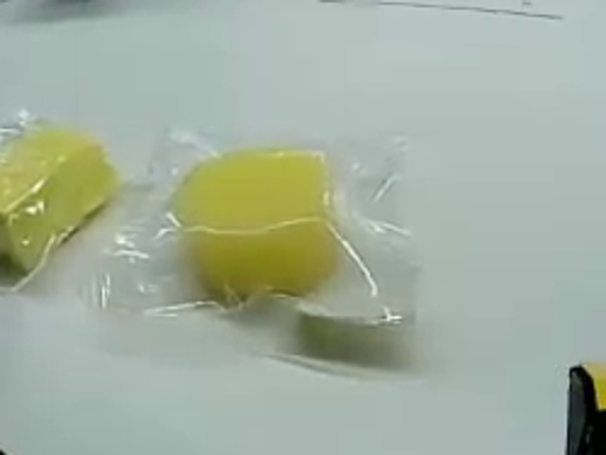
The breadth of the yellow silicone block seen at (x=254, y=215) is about 64 mm.
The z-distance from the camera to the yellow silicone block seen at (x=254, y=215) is 222 mm.
